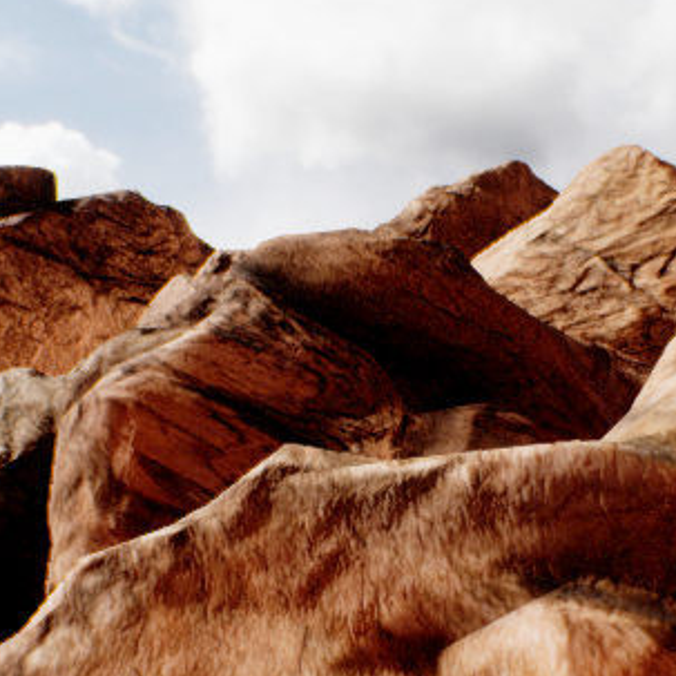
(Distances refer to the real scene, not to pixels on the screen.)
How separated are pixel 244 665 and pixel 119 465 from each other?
14.6 ft

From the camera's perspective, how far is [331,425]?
1069cm

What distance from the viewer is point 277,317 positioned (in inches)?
484

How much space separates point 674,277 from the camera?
38.7 m

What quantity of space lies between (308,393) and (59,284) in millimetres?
27506

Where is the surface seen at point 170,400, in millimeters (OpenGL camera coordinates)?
(-2223, -898, -9799)

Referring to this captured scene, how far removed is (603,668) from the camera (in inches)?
129

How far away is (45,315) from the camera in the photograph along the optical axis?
34.2 m

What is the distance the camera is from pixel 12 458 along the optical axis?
44.9 ft

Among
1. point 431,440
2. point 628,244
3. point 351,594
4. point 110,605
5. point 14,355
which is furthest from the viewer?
point 628,244

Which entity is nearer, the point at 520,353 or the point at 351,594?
the point at 351,594

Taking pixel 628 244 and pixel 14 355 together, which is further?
pixel 628 244

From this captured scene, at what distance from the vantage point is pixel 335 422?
10738 millimetres

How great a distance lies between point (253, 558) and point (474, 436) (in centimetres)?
533

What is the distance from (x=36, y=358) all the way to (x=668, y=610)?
33.5m

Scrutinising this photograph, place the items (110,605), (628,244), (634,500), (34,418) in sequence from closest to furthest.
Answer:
(634,500) → (110,605) → (34,418) → (628,244)

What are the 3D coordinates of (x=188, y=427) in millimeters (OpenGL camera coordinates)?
(-1946, -1221, -9508)

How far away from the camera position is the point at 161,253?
40.4 m

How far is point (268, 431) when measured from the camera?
10246mm

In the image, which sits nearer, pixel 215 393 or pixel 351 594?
pixel 351 594

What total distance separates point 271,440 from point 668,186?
134 ft

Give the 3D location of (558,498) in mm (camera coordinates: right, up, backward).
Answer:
(1322, -958, -4082)

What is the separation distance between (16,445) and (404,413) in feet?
25.6
